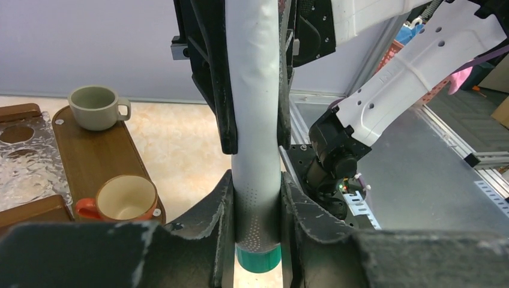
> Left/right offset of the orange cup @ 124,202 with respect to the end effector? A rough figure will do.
left: 15 cm
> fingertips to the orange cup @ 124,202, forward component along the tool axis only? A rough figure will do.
6 cm
